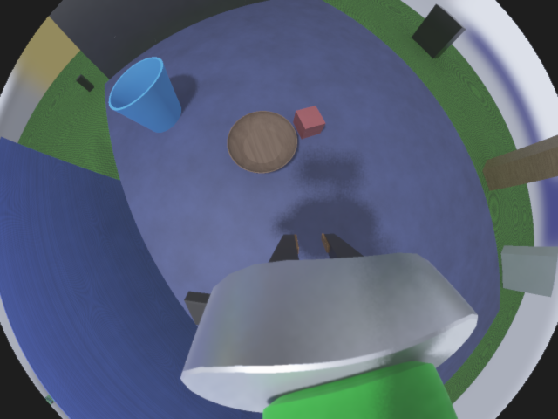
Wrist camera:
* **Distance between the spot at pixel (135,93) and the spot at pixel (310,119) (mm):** 262
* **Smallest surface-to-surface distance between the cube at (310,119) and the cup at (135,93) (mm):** 170
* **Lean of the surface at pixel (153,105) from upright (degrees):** 8
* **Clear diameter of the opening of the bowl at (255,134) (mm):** 85
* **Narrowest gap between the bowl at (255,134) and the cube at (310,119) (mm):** 11
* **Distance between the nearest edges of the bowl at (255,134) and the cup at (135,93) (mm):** 98
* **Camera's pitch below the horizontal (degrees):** 85
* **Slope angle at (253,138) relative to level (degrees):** 1
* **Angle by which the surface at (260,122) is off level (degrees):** 38
